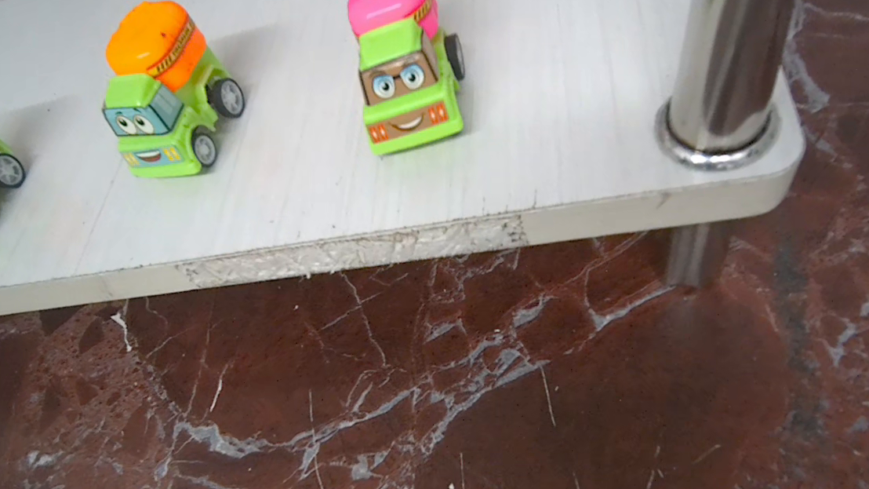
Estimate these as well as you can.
Is the pixel column number of the orange-topped lime truck at x=169, y=96 higher than that of the image's centre column? Answer: no
Suppose the pink-topped truck at x=409, y=57 is to be moved into the orange-topped lime truck at x=169, y=96's column of the photo. Is the needed shift toward the right? Answer: no
